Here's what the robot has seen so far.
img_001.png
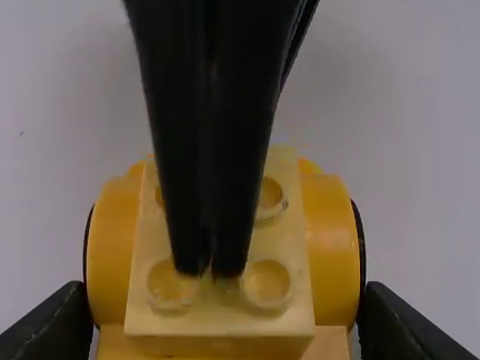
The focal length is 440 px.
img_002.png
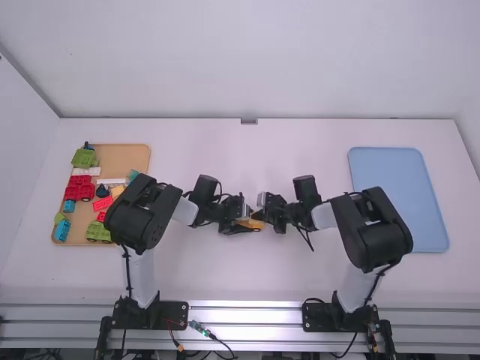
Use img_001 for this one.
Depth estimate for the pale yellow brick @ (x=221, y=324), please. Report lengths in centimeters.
approx. 7.3 cm
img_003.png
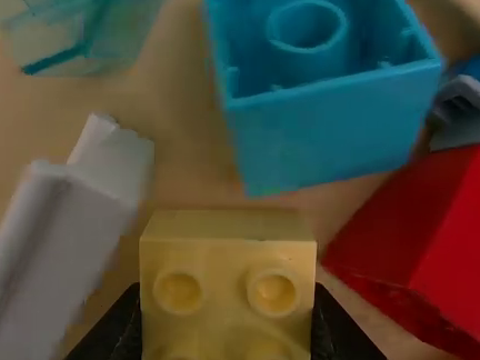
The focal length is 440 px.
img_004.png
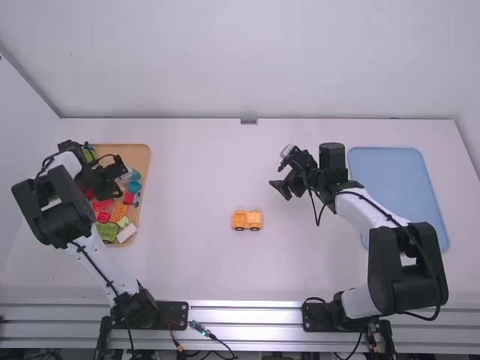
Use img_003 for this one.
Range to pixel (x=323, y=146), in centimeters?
approx. 7.4 cm
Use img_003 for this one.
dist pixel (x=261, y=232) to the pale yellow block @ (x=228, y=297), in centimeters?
approx. 1.3 cm
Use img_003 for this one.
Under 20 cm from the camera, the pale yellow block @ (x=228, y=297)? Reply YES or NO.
YES
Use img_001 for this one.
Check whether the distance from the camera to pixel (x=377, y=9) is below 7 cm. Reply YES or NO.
NO
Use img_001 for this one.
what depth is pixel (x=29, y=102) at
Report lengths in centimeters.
approx. 14.7 cm
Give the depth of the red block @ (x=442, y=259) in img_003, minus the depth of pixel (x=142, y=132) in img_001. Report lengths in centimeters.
-6.8 cm
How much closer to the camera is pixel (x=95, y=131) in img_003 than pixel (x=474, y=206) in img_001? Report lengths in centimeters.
4.1 cm
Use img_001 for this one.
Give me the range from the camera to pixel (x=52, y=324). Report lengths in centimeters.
approx. 7.5 cm
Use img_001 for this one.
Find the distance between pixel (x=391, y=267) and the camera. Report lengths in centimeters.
approx. 12.0 cm
